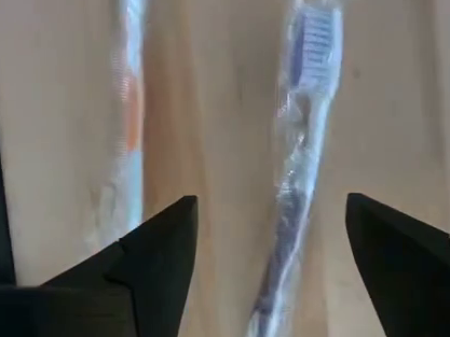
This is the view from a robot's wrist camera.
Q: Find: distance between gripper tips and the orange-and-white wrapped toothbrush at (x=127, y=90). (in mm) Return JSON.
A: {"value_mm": 82}
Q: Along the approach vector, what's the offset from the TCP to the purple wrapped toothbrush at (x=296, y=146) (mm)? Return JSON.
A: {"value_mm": 31}
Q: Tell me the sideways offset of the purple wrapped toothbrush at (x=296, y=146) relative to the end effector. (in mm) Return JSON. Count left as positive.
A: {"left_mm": -9}
